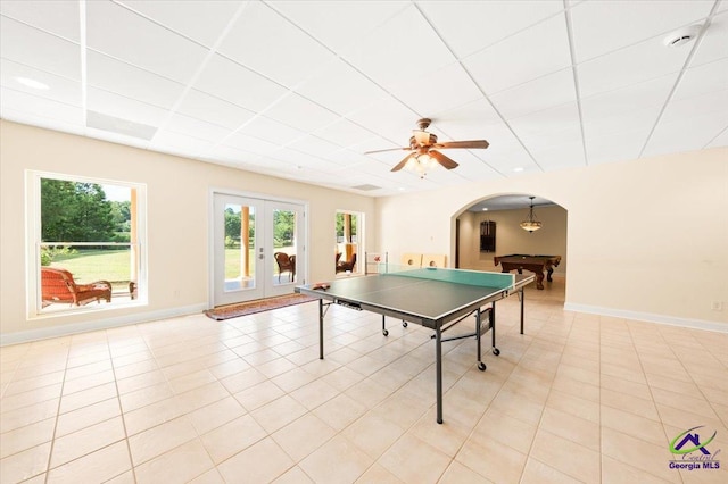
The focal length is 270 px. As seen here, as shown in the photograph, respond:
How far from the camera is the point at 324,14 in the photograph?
164 centimetres

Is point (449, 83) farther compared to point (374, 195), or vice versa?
point (374, 195)

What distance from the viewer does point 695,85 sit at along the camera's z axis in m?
2.33

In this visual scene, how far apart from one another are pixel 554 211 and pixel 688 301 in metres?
6.73

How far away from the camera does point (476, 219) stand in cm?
1195

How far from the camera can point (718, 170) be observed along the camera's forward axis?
3.88 meters

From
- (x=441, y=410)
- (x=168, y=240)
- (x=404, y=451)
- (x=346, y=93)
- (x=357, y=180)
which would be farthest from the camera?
(x=357, y=180)

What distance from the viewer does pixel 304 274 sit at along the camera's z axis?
655 cm

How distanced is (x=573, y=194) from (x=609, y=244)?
1.07 m

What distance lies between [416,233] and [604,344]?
15.5 ft

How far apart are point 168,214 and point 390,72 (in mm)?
4314

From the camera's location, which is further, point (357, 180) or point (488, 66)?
point (357, 180)

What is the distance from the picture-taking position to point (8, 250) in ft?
10.7

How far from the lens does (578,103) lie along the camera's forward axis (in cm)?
268

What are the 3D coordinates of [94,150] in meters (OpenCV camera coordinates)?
(-3.86, -1.32, 3.81)

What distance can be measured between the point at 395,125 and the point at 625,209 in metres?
4.43

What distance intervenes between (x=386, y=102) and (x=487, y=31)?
108cm

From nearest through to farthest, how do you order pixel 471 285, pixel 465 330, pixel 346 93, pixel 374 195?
pixel 346 93
pixel 471 285
pixel 465 330
pixel 374 195

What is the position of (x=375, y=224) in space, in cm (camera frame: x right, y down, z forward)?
(39, -57, 860)

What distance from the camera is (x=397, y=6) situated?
5.20 feet

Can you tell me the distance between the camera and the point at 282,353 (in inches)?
121

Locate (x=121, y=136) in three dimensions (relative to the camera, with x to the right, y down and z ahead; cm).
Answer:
(-338, -146, 369)
